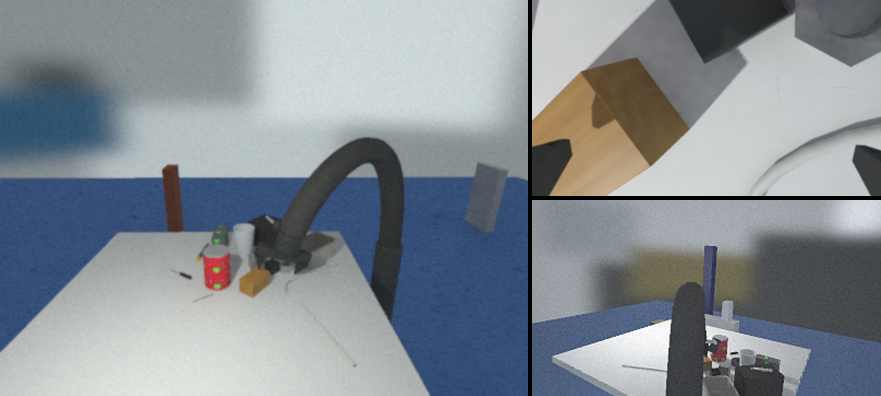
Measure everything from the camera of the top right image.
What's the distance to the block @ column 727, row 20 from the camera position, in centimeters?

10.0

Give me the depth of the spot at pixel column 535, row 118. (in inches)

5.1

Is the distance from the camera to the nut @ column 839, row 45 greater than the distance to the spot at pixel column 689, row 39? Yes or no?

no

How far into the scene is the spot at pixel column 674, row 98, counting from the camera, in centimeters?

15.3

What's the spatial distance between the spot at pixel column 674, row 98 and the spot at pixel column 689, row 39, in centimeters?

3.2

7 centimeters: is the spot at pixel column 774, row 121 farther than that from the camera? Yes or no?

yes

